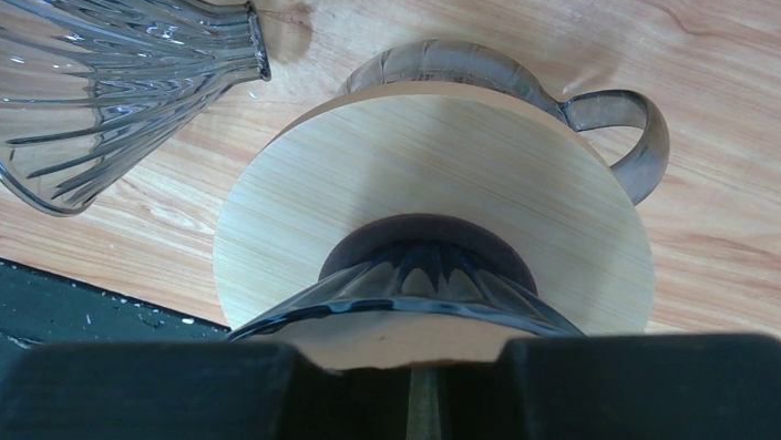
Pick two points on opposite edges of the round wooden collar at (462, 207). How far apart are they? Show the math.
True size ≈ 10.1 cm
Endpoints: (223, 203), (634, 210)
Apparent size = √((634 − 223)² + (210 − 203)²) = 411 px
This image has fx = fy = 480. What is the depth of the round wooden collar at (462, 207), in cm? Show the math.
Depth = focal length × true size ÷ apparent size = 480 × 10.1 ÷ 411 = 11.8 cm
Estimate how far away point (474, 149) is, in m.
0.107
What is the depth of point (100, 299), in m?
0.301
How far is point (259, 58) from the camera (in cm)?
18.5
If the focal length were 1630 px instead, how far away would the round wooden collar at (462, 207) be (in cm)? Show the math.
Depth = focal length × true size ÷ apparent size = 1630 × 10.1 ÷ 411 = 40.1 cm
